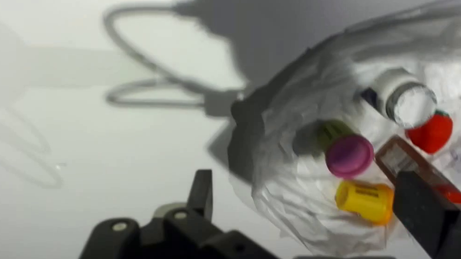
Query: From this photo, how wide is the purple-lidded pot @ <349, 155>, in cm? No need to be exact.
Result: 5 centimeters.
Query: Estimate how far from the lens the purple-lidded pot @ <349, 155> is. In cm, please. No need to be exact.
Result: 36 centimeters.
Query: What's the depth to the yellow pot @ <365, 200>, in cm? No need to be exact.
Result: 41 centimeters.
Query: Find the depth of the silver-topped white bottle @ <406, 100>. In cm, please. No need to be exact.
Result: 30 centimeters.
